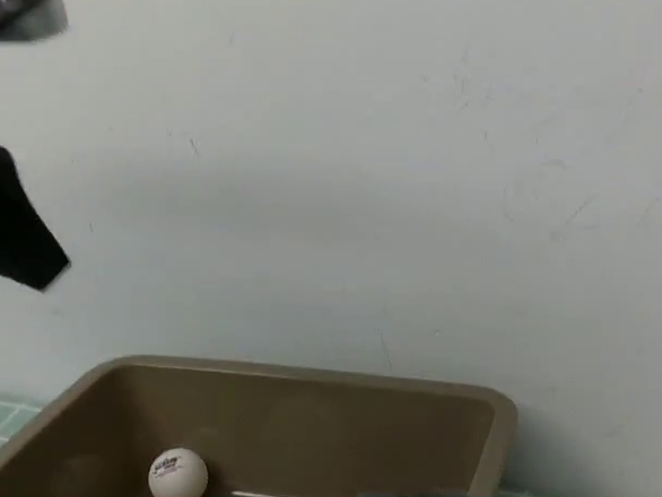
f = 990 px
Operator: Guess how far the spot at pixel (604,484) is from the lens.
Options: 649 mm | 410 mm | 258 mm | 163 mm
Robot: 649 mm
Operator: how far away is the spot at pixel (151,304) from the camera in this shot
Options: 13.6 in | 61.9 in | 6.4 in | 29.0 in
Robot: 29.0 in
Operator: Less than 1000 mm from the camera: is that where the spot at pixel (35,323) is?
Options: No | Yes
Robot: Yes
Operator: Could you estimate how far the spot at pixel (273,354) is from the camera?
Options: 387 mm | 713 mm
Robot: 713 mm
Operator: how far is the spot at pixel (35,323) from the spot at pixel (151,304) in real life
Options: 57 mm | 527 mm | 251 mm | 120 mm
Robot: 120 mm
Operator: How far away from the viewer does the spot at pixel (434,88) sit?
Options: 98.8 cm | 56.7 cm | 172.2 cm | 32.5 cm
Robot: 56.7 cm
